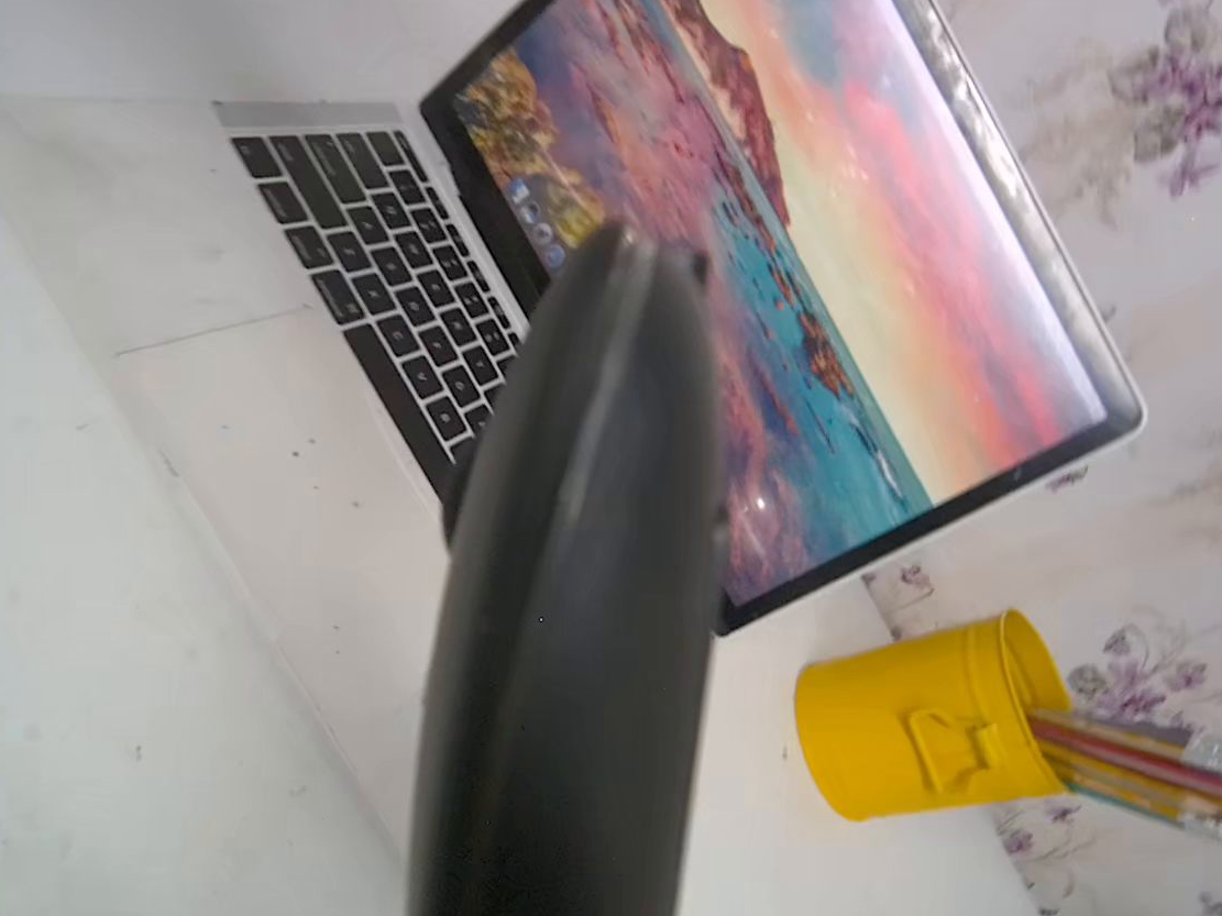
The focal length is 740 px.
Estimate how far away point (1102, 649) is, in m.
0.527
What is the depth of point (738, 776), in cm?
38.1
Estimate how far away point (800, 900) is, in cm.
38.1
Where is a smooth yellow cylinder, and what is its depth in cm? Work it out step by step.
Position in the image: (912, 714)
Edge pixels: (807, 764), (1067, 692)
Size in the image = √((1067 - 807)² + (764 - 692)²) = 270 px
True size ≈ 14.7 cm
Depth = focal length × true size / size in the image = 740 × 14.7 / 270 = 40.3 cm
